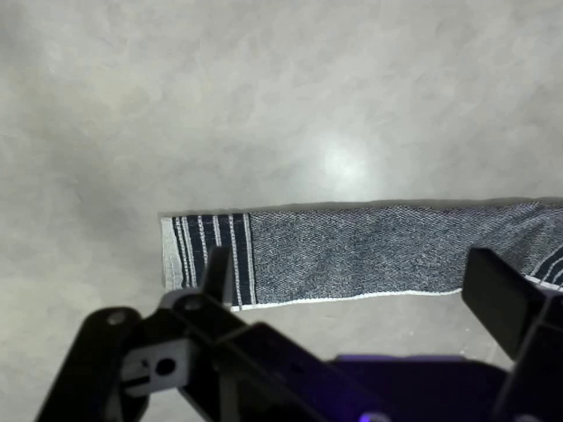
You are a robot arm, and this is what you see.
Prompt: Camera-to-spot at pixel <326, 246> range? Round it. Spell it out.
Response: fifty-seven centimetres

Prompt: What is the distance between the camera and the spot at pixel <332, 370>? Round it. Spell it out.
Response: eight centimetres

Prompt: What's the depth of the towel @ <358, 251> in this frame? Round it. Spell it out.
Response: fifty-eight centimetres

Prompt: Of the spot at pixel <542, 231> and the spot at pixel <509, 26>, which one is farther from the camera?
Response: the spot at pixel <542, 231>

Prompt: Quick one: the spot at pixel <207, 98> or the spot at pixel <389, 202>, which is farther out from the camera?
Response: the spot at pixel <389, 202>

Prompt: how far is it the spot at pixel <542, 231> to the towel @ <358, 251>
Round it. Spell it out.
Response: twenty-six centimetres

